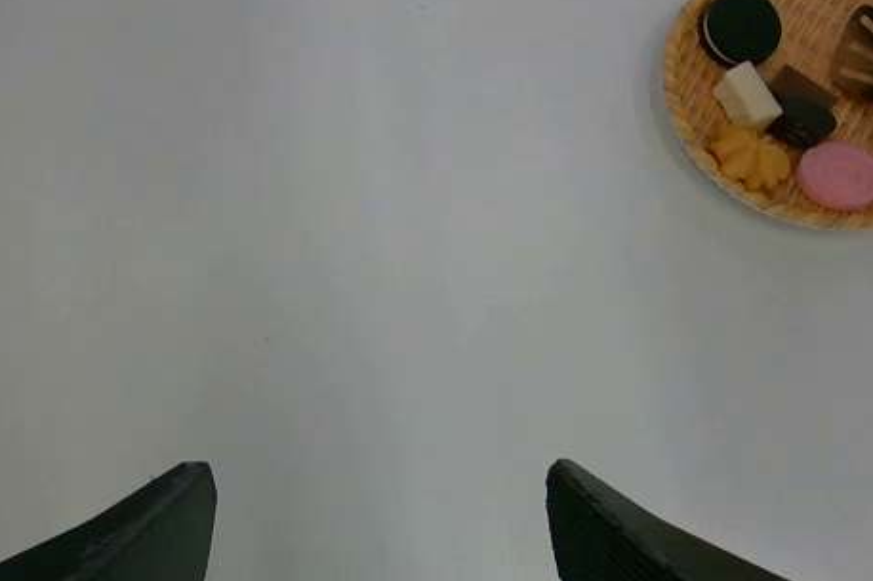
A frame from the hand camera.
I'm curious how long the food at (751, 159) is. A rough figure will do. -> It comes to about 4 centimeters.
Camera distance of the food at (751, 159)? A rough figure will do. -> About 39 centimeters.
